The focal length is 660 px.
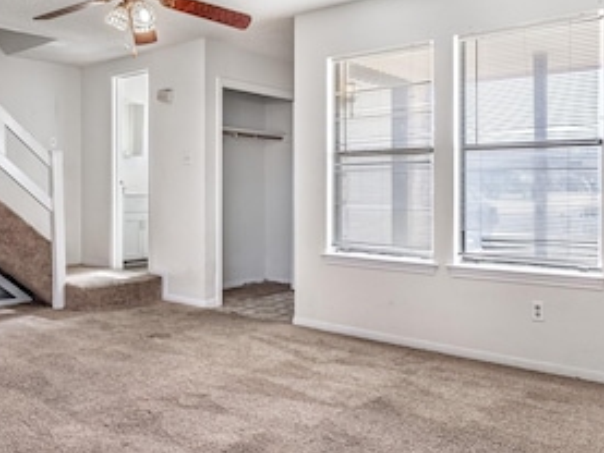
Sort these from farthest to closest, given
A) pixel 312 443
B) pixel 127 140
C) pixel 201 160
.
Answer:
pixel 127 140 → pixel 201 160 → pixel 312 443

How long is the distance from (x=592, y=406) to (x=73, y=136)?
231 inches

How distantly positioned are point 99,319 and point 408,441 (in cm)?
329

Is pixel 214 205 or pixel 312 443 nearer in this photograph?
pixel 312 443

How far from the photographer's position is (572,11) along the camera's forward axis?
12.6ft

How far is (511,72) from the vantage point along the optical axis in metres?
4.19

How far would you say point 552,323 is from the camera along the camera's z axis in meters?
4.02

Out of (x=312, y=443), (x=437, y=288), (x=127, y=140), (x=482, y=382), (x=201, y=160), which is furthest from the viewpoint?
(x=127, y=140)

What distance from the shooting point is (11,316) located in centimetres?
542

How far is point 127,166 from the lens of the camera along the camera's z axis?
291 inches

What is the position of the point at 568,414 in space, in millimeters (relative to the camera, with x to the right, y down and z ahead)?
(1283, 902, 3303)

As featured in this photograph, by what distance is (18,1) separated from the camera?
480 cm

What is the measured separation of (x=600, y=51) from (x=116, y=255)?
16.7ft

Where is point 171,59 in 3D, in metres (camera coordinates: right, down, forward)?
(-1.28, -1.63, 6.24)

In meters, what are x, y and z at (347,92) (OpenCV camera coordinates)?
(0.35, -1.06, 5.08)

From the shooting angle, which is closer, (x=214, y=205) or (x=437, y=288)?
(x=437, y=288)

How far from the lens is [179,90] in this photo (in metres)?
6.17

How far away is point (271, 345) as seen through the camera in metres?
4.66

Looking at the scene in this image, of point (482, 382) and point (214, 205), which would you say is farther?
point (214, 205)

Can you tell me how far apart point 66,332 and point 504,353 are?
311cm

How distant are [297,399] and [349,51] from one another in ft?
8.92

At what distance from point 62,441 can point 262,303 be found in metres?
3.48

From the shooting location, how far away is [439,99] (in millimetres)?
4490
